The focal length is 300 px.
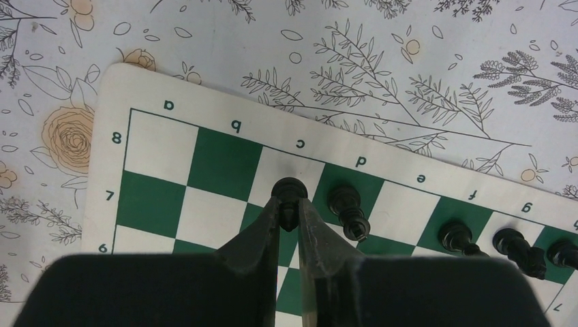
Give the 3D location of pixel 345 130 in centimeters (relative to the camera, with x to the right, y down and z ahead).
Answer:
(3.0, -2.0, 16.5)

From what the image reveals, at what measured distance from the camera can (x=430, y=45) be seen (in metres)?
0.154

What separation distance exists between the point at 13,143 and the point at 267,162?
0.144 m

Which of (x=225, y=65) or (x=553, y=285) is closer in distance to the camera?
(x=225, y=65)

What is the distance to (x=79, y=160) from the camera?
169mm

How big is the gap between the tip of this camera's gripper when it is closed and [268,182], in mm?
29

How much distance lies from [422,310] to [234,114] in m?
0.145

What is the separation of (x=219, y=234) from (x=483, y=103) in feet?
0.565

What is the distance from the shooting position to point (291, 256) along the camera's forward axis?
188 millimetres

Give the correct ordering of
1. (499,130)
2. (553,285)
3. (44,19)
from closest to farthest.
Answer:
(44,19), (499,130), (553,285)

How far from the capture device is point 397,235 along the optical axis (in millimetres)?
186

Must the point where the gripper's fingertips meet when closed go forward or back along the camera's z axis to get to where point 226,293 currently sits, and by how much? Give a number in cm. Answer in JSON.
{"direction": "back", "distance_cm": 10.3}

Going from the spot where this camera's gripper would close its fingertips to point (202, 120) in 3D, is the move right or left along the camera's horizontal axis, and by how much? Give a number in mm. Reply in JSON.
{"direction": "left", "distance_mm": 48}

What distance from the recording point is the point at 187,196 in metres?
0.175

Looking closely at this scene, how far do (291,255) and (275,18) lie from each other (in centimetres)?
13.7

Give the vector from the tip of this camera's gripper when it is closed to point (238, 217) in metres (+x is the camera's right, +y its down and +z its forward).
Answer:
(-0.032, 0.013, 0.030)

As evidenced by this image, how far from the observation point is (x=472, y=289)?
0.031m

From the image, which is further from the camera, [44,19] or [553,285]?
[553,285]

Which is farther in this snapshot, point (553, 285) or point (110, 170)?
point (553, 285)

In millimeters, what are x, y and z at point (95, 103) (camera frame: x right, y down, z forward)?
(-107, -35, 160)

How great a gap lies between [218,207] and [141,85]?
0.261 feet

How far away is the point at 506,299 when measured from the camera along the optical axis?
0.100 ft

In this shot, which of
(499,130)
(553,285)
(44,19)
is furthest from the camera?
(553,285)

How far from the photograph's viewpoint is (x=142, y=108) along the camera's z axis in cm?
15.9

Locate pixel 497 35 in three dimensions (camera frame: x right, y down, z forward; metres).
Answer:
(0.108, -0.069, 0.153)

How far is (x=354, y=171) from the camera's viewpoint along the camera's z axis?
172mm

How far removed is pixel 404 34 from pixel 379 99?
35 millimetres
